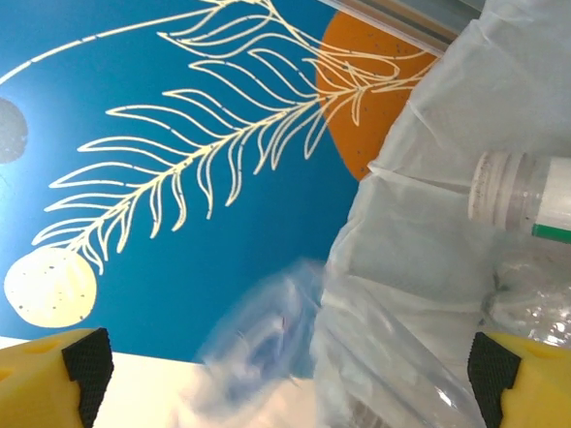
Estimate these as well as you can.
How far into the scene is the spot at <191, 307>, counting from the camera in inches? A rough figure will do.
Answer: 10 inches
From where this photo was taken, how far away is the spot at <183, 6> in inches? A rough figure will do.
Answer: 9 inches
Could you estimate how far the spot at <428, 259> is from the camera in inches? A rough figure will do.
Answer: 9 inches
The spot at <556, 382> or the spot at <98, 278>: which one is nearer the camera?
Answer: the spot at <556, 382>
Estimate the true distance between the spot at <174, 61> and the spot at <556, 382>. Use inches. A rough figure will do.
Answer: 9 inches
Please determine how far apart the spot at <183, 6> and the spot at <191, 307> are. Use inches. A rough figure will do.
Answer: 7 inches
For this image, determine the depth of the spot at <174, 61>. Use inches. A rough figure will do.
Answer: 9 inches
